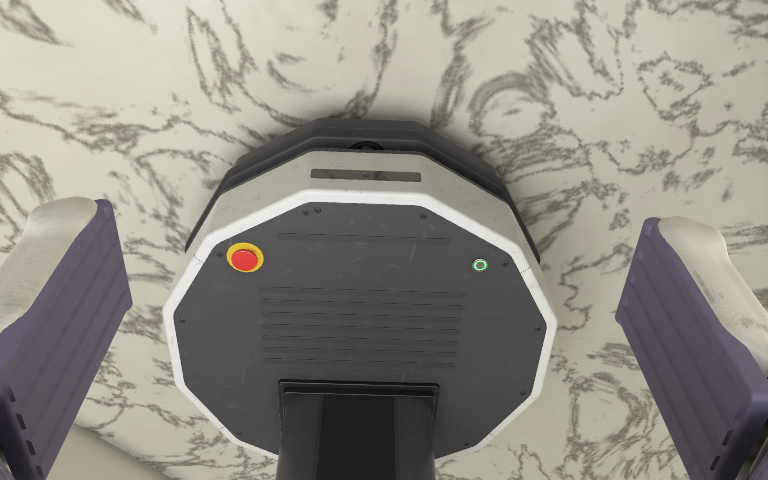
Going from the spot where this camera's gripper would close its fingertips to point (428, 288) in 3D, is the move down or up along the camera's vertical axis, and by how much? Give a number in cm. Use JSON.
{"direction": "down", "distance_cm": 6.1}

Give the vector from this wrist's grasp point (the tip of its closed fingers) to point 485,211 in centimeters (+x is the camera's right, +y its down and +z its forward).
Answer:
(13.4, -4.1, 79.5)

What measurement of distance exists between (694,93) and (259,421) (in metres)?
0.827

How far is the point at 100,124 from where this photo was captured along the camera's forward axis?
1089mm

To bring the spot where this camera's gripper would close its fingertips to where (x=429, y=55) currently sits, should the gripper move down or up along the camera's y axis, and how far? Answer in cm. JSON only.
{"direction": "up", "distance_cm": 27.0}

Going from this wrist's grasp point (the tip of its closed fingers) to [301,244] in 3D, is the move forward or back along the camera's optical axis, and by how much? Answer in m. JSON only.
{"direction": "forward", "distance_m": 0.771}

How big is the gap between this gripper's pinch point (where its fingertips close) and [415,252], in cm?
78.0

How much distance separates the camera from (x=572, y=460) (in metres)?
1.556

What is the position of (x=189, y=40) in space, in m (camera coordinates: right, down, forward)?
(-0.278, -0.285, 1.013)

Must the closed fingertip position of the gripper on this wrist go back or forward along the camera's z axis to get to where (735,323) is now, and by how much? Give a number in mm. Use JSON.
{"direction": "back", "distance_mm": 31}

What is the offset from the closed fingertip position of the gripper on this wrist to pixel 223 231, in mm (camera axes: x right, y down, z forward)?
(-202, -14, 761)

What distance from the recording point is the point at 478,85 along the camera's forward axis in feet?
3.453

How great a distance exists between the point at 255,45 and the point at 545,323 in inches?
22.42

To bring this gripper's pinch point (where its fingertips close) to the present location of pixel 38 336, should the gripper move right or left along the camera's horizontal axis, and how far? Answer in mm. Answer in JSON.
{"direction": "left", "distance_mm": 48}

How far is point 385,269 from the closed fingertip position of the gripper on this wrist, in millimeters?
796

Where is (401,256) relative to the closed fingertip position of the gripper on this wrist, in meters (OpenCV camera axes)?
(0.024, 0.018, 0.783)

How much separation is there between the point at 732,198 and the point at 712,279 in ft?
3.858

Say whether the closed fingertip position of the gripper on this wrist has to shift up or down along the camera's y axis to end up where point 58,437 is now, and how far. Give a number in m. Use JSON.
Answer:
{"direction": "down", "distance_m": 0.027}

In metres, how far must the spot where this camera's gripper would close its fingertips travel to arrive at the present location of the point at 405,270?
0.797

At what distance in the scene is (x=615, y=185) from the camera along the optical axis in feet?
3.779
